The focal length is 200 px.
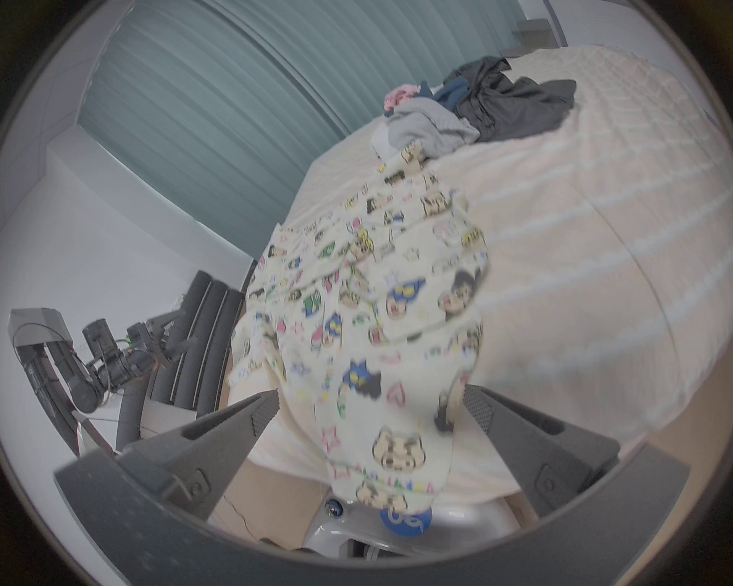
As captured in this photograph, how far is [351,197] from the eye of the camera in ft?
1.512

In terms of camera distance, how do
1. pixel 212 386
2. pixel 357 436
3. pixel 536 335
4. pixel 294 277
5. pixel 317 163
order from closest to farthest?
pixel 536 335, pixel 357 436, pixel 294 277, pixel 317 163, pixel 212 386

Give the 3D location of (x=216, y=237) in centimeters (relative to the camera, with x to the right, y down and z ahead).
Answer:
(-156.8, -58.5, 173.2)

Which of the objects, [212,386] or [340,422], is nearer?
[340,422]

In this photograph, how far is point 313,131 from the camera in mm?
1164

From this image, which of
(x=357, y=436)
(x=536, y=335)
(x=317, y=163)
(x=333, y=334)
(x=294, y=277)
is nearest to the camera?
(x=536, y=335)

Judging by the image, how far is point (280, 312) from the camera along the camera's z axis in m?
0.376

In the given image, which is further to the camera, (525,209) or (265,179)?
(265,179)

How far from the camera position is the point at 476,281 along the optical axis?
0.177m

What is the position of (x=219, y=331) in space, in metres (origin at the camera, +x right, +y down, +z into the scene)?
(-1.305, 0.339, 1.497)

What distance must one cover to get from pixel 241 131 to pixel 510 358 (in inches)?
74.26

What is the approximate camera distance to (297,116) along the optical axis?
41.57 inches

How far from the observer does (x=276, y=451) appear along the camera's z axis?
0.231 m

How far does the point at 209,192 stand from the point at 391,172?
6.282ft

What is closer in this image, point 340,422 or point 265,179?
point 340,422

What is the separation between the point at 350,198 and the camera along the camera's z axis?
46.8 centimetres

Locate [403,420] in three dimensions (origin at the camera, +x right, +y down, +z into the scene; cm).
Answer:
(3.5, 11.9, 16.3)

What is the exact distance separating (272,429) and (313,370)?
4.82 inches

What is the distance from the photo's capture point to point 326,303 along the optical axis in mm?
313

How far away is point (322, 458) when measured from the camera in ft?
0.623

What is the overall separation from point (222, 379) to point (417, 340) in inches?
72.54

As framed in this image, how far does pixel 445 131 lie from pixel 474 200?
8.38 inches

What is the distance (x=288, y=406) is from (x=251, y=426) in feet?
0.729
